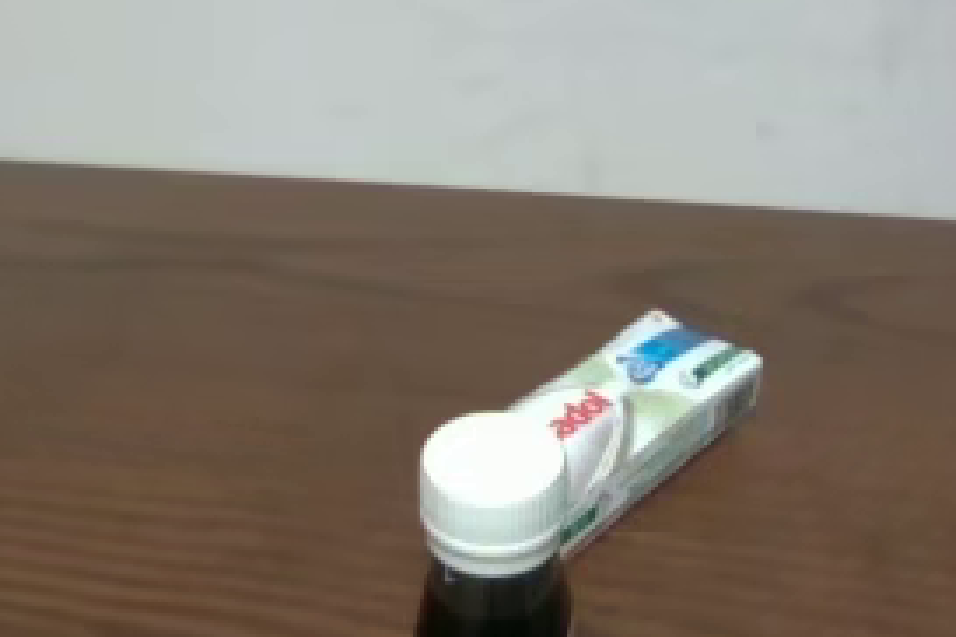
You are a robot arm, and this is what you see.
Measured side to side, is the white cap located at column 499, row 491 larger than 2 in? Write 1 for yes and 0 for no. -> 0
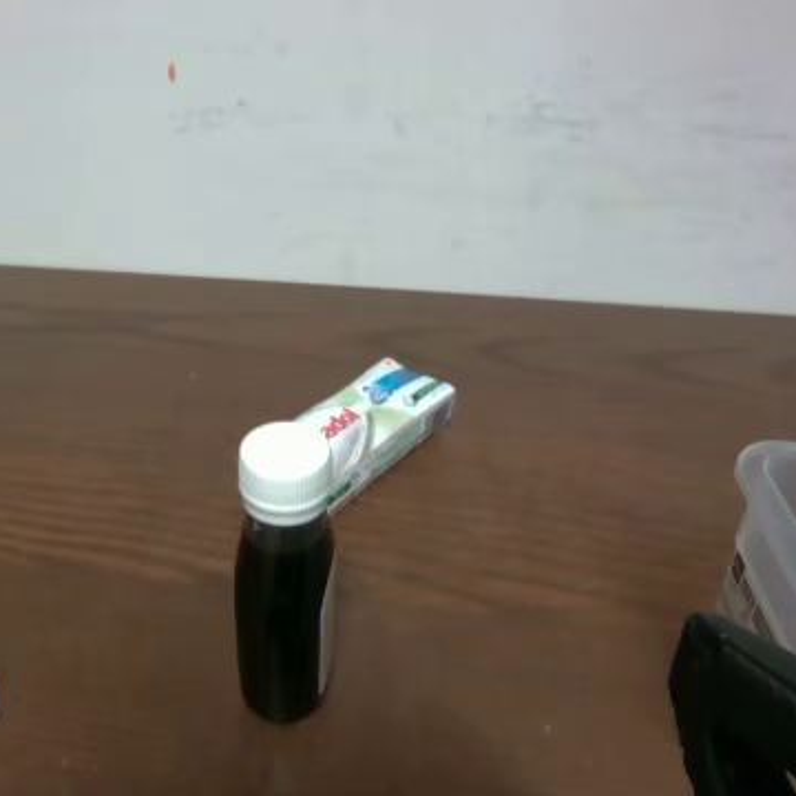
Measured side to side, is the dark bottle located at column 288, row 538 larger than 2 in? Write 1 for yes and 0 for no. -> 0
